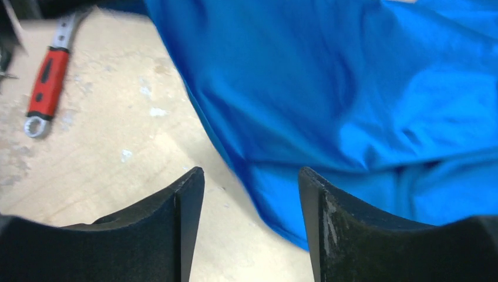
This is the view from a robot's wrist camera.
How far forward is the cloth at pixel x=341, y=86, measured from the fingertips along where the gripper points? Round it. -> approximately 15 centimetres
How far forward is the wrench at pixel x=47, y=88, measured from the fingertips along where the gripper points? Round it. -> approximately 20 centimetres
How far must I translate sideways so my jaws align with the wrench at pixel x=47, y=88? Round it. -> 29 centimetres left
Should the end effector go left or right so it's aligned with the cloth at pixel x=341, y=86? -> right
